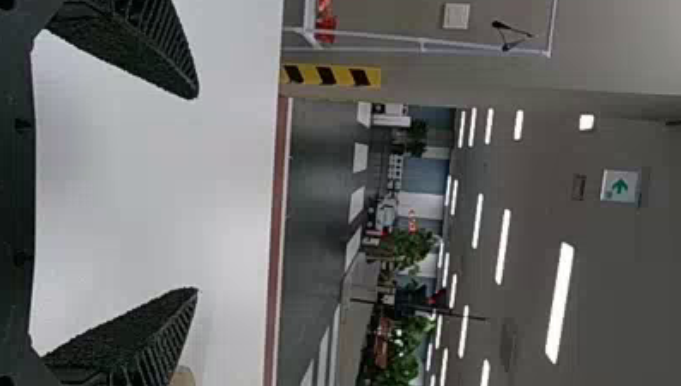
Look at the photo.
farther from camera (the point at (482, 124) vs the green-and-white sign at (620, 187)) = point at (482, 124)
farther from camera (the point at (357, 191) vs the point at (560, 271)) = point at (357, 191)
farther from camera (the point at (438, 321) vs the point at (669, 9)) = point at (438, 321)
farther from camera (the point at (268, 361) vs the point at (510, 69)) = point at (268, 361)
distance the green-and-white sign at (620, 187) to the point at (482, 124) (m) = 6.5
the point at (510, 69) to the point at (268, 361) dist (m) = 2.9
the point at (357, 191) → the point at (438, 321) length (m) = 6.2
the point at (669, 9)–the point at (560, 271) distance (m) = 2.8
